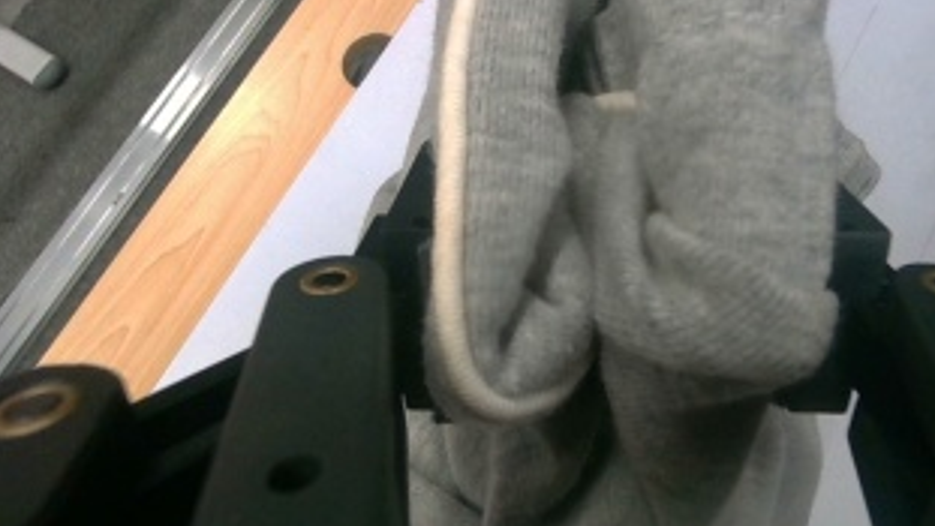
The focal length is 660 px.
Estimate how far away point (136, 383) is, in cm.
44.4
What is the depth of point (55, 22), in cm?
131.6
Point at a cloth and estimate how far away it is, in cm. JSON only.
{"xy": [647, 226], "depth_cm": 7.6}
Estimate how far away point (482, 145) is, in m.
0.078
